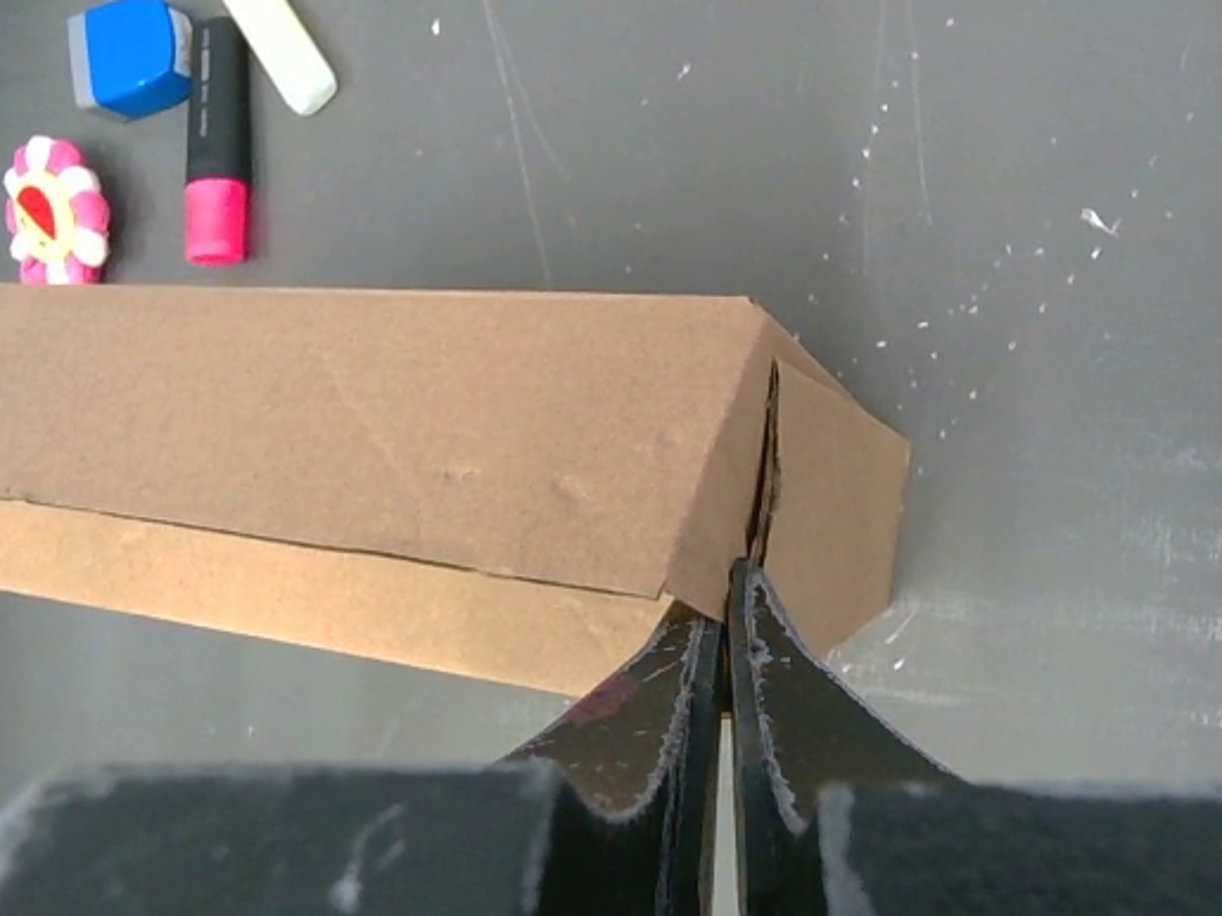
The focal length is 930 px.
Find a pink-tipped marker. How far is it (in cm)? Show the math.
Location: (217, 193)
Endpoints: (218, 20), (218, 266)
Size in the image = 266 - 20 = 246 px
Real size: about 10.7 cm
Distance = focal length * real size / size in the image = 930 * 10.7 / 246 = 40.5 cm
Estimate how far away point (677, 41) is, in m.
0.351
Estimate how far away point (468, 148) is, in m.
0.375
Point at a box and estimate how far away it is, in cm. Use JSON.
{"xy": [463, 482], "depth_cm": 15.1}
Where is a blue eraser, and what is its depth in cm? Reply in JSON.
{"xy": [126, 43], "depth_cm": 39.9}
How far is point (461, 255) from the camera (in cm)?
37.5
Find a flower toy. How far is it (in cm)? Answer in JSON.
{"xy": [53, 210], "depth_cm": 40.6}
